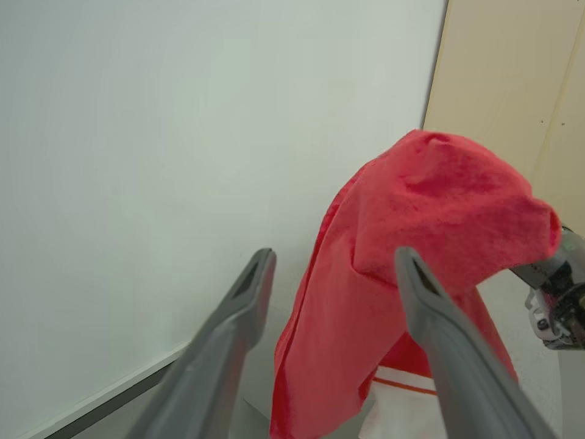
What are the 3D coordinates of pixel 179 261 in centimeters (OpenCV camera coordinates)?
(-26.1, 10.0, 72.0)

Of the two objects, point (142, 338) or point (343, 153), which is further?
point (343, 153)

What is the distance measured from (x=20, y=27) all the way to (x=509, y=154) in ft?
5.60

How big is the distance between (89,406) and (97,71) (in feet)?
2.13

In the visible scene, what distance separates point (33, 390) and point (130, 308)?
20.4 centimetres

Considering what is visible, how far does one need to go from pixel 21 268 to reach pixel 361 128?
1.10 metres

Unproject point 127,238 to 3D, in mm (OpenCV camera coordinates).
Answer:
(-323, 39, 618)

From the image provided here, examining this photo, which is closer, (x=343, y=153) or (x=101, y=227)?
(x=101, y=227)

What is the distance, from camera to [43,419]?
0.56 m

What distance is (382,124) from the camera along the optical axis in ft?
4.39

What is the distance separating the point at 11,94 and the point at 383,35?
118.3cm

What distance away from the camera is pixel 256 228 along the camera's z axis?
2.920 ft

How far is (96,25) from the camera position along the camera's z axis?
50.2 cm

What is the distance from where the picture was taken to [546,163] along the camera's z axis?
1.25 meters

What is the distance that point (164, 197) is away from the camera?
2.163 ft

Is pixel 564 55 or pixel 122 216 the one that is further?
pixel 564 55

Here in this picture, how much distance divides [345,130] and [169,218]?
725 mm

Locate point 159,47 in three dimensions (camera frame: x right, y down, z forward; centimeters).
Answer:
(-24.3, -31.7, 58.1)

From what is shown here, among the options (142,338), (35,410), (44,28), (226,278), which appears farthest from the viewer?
(226,278)

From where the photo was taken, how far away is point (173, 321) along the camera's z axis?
742 mm

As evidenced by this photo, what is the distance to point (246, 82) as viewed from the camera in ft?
2.43

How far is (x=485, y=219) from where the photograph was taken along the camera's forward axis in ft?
0.47

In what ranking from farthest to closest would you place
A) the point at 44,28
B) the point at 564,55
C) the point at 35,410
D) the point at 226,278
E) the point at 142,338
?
the point at 564,55 > the point at 226,278 > the point at 142,338 > the point at 35,410 > the point at 44,28
